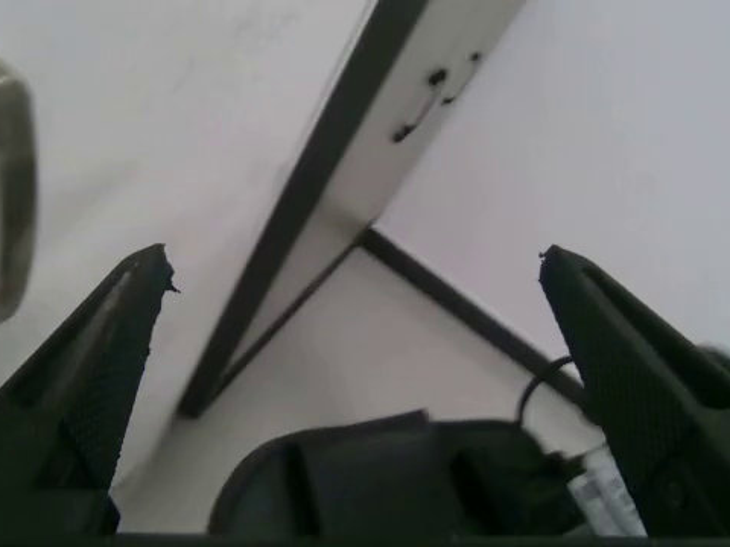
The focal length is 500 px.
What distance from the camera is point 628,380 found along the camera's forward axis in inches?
3.78

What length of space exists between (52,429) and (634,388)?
0.10 m

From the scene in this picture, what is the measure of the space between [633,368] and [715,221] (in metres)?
0.83

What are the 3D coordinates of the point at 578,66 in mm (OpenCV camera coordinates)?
(300, -294, 742)

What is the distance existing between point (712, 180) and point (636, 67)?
0.640ft

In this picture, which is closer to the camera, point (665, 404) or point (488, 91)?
point (665, 404)

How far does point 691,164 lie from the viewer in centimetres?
75.5

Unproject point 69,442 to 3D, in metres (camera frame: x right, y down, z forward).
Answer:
(-0.046, 0.026, 0.073)

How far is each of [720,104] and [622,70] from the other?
129 mm

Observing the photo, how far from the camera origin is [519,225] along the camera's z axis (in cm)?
87.4

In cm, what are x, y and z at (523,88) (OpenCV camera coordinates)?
(23.5, -27.7, 77.7)

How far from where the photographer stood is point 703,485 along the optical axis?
0.256ft

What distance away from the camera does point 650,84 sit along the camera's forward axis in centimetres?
72.6

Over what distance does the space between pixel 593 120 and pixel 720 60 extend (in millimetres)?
153

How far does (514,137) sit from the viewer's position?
811 mm

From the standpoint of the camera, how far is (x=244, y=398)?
25.59 inches

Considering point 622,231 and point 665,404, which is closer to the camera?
point 665,404

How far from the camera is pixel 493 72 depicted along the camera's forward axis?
778 millimetres

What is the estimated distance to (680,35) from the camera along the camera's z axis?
692mm

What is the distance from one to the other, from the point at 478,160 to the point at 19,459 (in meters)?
0.84
